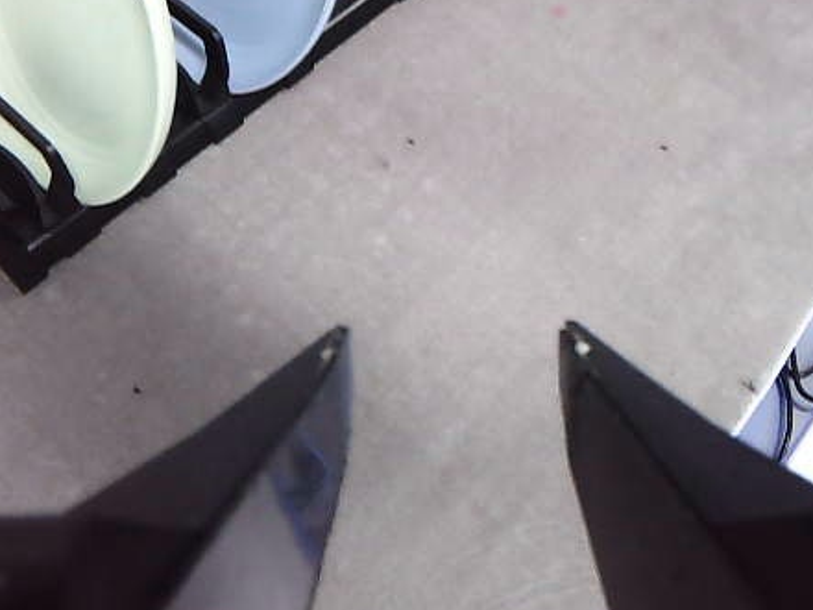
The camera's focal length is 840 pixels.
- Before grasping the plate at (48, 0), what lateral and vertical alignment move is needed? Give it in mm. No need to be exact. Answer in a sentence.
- You'd go 226 millimetres left and 2 millimetres up.
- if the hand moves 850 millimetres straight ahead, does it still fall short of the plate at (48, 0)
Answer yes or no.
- no
